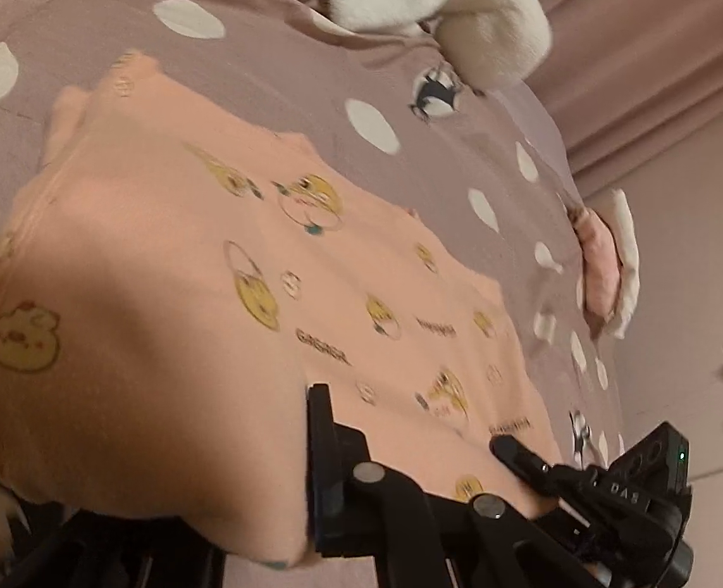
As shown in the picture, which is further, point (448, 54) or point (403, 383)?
point (448, 54)

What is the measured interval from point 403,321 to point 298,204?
0.091 m

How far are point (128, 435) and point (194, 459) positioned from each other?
0.015 metres

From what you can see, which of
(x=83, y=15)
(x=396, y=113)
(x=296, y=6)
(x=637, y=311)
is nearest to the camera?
(x=83, y=15)

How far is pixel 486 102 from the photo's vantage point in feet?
1.695

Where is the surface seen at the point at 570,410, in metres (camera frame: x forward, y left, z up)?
(0.439, -0.279, -0.148)

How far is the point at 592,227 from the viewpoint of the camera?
61.5 centimetres

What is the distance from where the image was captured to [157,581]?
4.5cm

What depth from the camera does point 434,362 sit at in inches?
8.65

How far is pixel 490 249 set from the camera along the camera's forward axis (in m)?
0.416

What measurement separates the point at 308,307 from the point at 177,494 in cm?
11.6

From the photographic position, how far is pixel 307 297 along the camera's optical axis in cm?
17.8

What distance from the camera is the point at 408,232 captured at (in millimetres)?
285

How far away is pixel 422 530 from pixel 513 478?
0.168m

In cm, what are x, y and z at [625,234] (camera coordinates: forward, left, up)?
(61.3, -51.1, 11.2)

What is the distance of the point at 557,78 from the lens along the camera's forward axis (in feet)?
3.498

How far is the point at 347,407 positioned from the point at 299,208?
0.386 feet

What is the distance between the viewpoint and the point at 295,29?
0.320 m

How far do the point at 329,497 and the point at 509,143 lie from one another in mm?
558

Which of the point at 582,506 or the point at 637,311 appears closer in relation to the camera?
the point at 582,506

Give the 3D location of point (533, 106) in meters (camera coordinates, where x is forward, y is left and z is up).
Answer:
(0.976, -0.529, 0.548)

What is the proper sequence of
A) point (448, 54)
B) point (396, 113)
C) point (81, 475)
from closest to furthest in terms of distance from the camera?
point (81, 475)
point (396, 113)
point (448, 54)

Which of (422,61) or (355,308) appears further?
(422,61)
